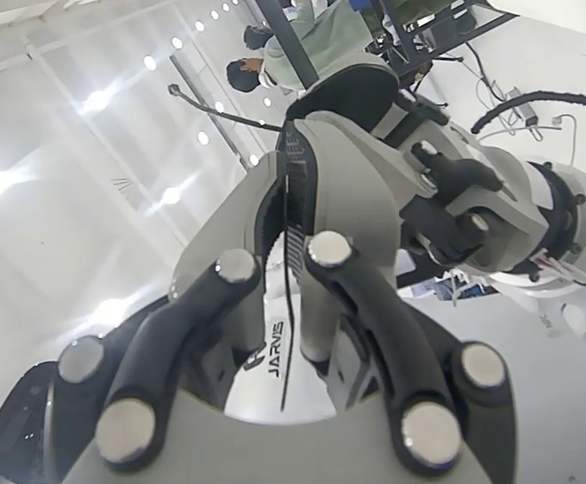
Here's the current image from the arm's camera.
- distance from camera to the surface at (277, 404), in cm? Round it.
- ~44 centimetres.
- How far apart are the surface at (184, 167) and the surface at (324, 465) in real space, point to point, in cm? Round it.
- ~599 centimetres.
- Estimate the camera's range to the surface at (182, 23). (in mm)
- ~5943 millimetres.
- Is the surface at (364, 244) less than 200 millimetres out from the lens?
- Yes.
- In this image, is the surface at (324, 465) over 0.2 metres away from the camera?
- No.
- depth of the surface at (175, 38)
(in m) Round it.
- ~5.90 metres.
